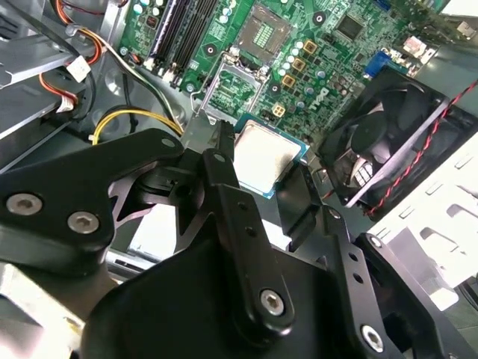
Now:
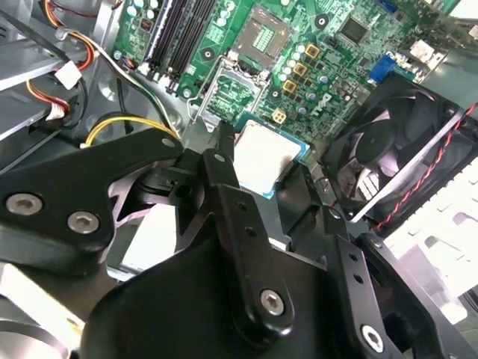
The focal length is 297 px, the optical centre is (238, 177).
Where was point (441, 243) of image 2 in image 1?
[436, 235]
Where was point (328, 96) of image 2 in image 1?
[326, 91]
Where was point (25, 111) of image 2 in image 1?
[36, 104]
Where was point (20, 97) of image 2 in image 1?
[31, 90]
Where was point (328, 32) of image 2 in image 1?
[326, 29]
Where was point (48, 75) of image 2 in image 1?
[57, 70]
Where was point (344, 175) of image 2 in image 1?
[340, 165]
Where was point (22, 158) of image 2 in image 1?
[34, 148]
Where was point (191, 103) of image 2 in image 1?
[194, 97]
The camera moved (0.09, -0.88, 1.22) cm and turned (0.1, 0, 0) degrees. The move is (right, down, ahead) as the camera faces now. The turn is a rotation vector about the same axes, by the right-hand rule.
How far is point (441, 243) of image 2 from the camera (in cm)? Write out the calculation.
Same point in image 1: (436, 235)
Lens distortion: small
Without the rotation = (436, 235) rotated by (-0.1, 0, 0) degrees = (436, 236)
Shift in y = 236 - 243 = -7 px, too small to triangulate
Depth ~ 39.8 cm
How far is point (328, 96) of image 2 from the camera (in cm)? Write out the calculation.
Same point in image 1: (326, 91)
Lens distortion: small
Without the rotation = (326, 91) rotated by (-0.1, 0, 0) degrees = (326, 92)
Shift in y = 92 - 96 = -4 px, too small to triangulate
Depth ~ 29.4 cm
